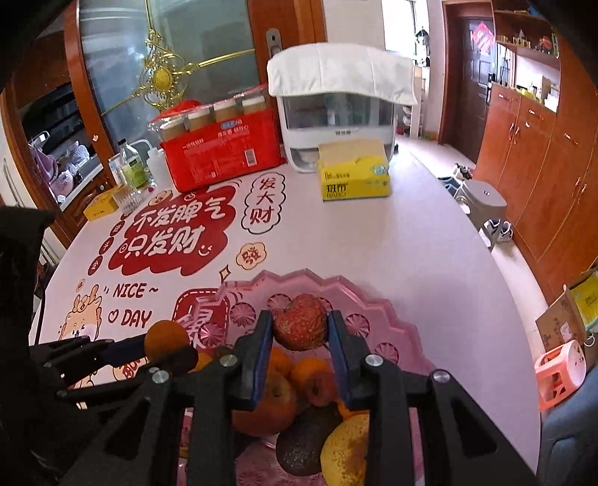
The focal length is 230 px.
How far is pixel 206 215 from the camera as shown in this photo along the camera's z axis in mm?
444

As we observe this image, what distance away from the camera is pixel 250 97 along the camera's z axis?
1.394 feet

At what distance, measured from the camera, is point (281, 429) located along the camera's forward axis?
14.3cm

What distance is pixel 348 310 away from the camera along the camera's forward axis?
219mm

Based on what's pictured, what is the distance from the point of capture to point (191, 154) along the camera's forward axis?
17.87 inches

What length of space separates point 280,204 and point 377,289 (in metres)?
0.248

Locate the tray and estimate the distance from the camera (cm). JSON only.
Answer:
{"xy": [392, 318], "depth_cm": 19.1}

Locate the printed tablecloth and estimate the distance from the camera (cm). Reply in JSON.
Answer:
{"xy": [411, 243], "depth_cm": 33.3}

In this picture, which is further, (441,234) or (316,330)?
(441,234)

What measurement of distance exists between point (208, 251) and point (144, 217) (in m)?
0.288

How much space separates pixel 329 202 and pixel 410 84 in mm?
311

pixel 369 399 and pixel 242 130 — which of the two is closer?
pixel 369 399

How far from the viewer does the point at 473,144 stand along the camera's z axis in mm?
1833

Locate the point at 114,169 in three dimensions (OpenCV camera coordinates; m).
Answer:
(-0.670, -0.318, 0.580)

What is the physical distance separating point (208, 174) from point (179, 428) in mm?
548

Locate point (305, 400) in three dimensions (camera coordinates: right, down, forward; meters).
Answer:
(0.005, 0.124, 0.170)

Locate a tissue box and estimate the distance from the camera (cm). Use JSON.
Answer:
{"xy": [353, 176], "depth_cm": 38.6}

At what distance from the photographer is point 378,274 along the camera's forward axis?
30.4 cm

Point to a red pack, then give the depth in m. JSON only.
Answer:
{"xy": [224, 150], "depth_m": 0.471}

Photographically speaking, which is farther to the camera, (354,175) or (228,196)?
(228,196)

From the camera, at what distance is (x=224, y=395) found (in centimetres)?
6.1
